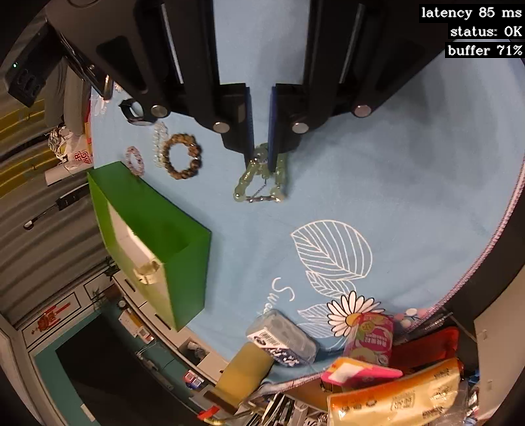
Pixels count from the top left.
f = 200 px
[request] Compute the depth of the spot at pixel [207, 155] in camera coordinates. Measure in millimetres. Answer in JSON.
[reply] {"estimate_mm": 191}
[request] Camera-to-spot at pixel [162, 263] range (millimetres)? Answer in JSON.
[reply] {"estimate_mm": 179}
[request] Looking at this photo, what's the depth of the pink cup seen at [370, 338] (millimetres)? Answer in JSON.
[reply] {"estimate_mm": 136}
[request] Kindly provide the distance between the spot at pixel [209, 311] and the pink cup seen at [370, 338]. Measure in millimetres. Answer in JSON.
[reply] {"estimate_mm": 291}
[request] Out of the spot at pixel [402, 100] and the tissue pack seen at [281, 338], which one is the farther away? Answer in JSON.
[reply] {"estimate": "tissue pack seen at [281, 338]"}
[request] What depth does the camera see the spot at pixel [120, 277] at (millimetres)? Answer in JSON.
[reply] {"estimate_mm": 1844}
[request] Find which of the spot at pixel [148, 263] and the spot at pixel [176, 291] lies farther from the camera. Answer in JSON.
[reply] {"estimate": "spot at pixel [148, 263]"}
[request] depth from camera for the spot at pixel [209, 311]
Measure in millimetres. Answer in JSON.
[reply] {"estimate_mm": 341}
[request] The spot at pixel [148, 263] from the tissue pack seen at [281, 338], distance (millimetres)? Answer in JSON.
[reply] {"estimate_mm": 297}
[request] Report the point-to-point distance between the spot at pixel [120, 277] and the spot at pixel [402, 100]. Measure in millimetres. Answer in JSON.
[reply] {"estimate_mm": 2592}
